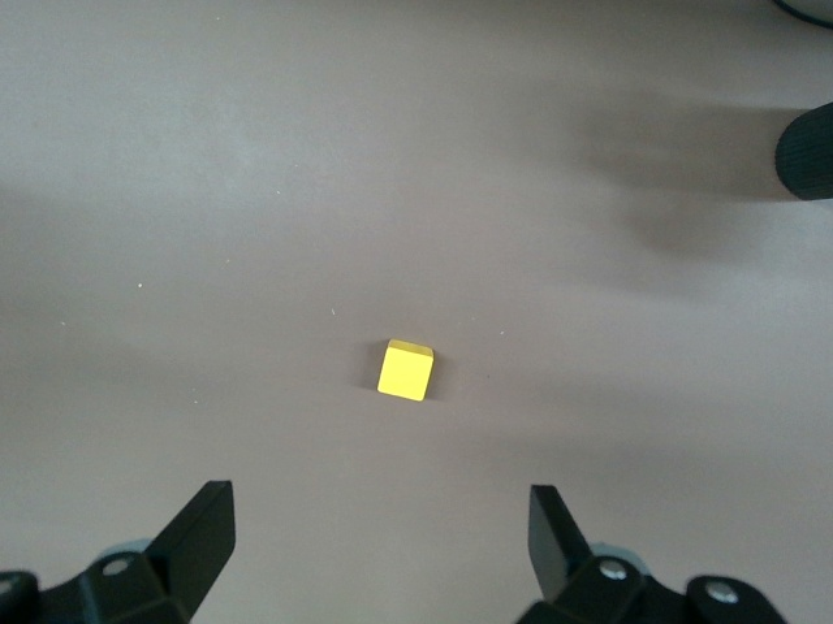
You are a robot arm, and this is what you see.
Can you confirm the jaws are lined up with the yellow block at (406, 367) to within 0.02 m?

No.

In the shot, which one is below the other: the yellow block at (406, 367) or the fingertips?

The fingertips.

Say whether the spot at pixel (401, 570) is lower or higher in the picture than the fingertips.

Lower.

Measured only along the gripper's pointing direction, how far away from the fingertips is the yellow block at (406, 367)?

366 mm.

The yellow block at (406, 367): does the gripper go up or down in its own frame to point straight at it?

Down.

